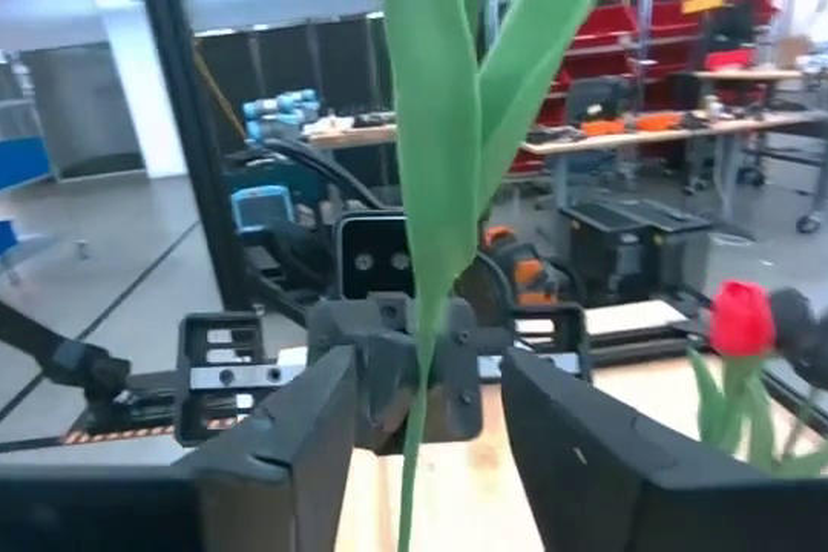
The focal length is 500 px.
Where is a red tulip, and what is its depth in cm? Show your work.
Pixel: (741, 324)
Edges: (742, 282), (742, 356)
Size in pixels = 356 - 282 = 74 px
Actual size: about 4.5 cm
Depth = focal length * actual size / size in pixels = 500 * 4.5 / 74 = 30.4 cm
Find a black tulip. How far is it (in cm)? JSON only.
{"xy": [796, 324], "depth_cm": 28.7}
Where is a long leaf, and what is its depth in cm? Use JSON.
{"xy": [428, 31], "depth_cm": 10.2}
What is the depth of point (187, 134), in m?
0.603
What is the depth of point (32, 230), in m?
4.376
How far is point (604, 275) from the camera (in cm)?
227.2
